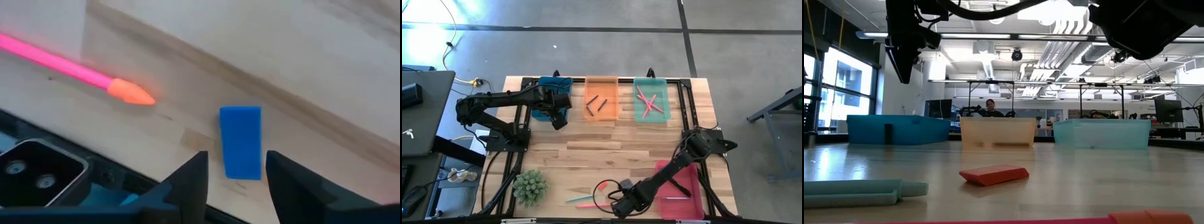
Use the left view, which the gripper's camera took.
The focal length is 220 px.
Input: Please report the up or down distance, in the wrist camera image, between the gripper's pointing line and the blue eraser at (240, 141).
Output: Jog 0.1 inches up.
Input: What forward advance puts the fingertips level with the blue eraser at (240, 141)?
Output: Around 0.6 inches forward.
